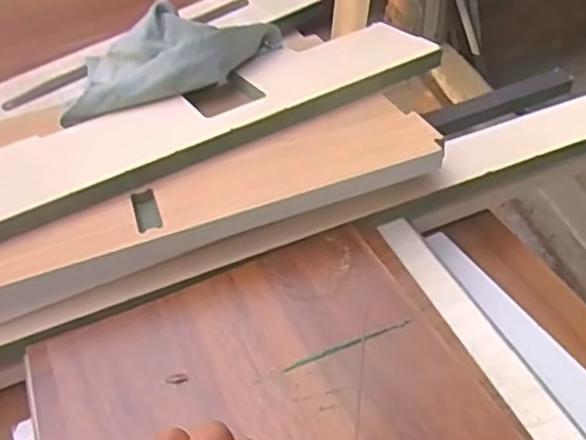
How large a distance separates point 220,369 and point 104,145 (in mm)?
281

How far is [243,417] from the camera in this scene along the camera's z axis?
0.39m

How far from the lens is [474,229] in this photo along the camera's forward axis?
550 millimetres

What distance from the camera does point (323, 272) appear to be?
0.47 metres

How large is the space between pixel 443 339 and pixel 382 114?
199 mm

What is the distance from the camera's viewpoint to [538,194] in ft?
4.57

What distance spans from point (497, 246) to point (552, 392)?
157mm

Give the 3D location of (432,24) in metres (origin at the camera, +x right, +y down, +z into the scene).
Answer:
(0.385, -0.538, 1.801)

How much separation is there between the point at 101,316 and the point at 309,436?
17.7cm

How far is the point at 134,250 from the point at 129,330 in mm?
56

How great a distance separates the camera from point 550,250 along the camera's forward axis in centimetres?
130.8

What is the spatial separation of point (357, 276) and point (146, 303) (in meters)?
0.15

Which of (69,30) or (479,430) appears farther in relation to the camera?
(69,30)

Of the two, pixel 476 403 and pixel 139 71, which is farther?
pixel 139 71

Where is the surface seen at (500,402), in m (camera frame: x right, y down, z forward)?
(0.126, 0.110, 0.391)

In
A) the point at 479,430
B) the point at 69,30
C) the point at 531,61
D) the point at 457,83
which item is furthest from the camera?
the point at 531,61

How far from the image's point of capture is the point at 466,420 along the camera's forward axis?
1.248 ft

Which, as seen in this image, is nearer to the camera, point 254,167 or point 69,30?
point 254,167

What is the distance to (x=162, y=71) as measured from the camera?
567 mm

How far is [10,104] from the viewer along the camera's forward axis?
27.95 inches

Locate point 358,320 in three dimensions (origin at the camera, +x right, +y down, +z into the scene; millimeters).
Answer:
(44, 67, 433)

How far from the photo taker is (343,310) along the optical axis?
17.28 inches

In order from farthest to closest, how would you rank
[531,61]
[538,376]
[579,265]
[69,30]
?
1. [531,61]
2. [579,265]
3. [69,30]
4. [538,376]
